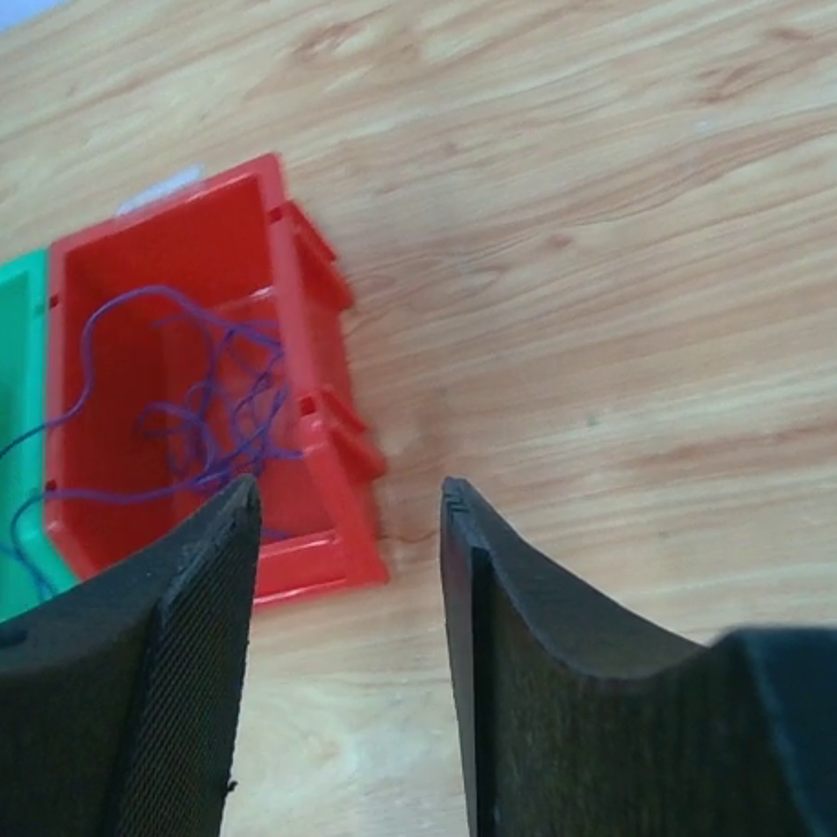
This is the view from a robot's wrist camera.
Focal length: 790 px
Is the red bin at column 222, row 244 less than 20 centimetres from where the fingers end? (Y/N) N
